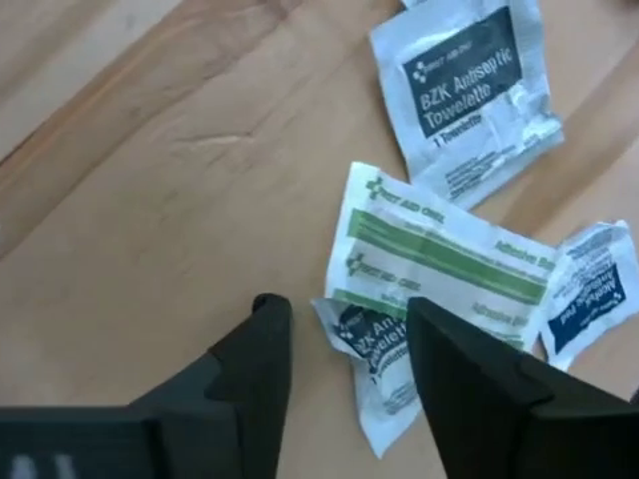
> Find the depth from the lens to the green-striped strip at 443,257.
The camera is 11.9cm from the green-striped strip at 443,257.
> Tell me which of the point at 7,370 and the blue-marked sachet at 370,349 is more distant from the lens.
The blue-marked sachet at 370,349.
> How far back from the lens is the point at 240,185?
That's 9.1cm.
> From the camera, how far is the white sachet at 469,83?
Roughly 10.8cm.
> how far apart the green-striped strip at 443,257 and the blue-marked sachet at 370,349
Roughly 3.2cm.
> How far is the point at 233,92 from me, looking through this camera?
Its depth is about 8.6cm.
